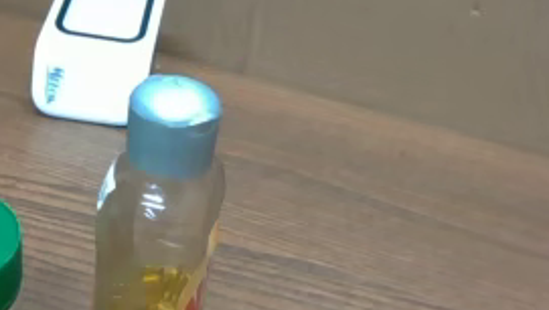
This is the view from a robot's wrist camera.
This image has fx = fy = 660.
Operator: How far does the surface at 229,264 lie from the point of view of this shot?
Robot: roughly 40.1 cm
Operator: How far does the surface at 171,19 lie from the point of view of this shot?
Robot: roughly 65.2 cm
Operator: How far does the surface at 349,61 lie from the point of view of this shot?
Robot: roughly 62.7 cm
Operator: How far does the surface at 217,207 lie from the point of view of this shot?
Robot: roughly 23.6 cm
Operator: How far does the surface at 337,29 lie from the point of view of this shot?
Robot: roughly 61.5 cm
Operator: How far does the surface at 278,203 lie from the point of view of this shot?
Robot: roughly 46.7 cm
